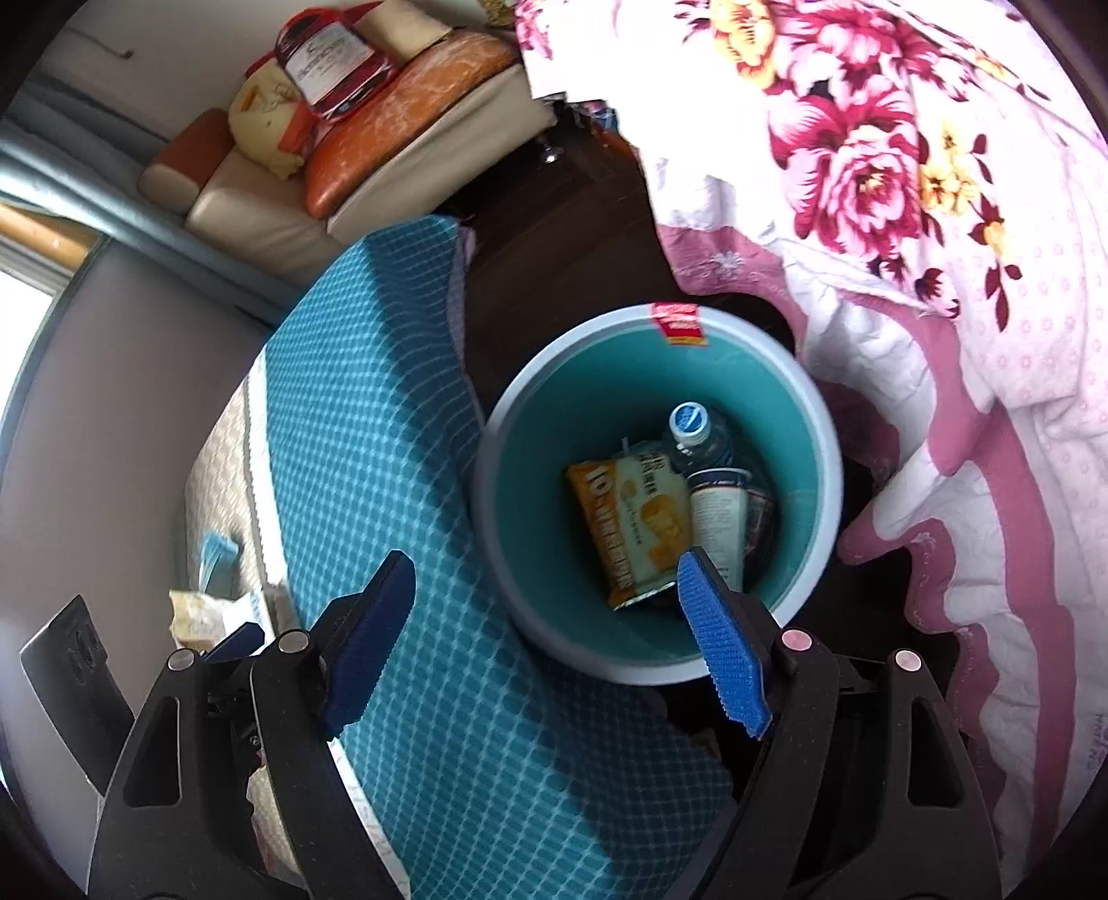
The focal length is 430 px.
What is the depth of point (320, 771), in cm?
4.4
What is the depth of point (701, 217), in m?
0.369
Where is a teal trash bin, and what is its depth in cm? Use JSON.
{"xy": [609, 382], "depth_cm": 33.3}
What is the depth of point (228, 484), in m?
0.420
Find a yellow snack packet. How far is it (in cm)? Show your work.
Position in the image: (632, 498)
Edge pixels: (618, 457), (662, 589)
Apparent size = √((662 − 618)² + (589 − 457)²) = 139 px
Physical size ≈ 12.4 cm
Depth = focal length × physical size / apparent size = 430 × 12.4 / 139 = 38.4 cm
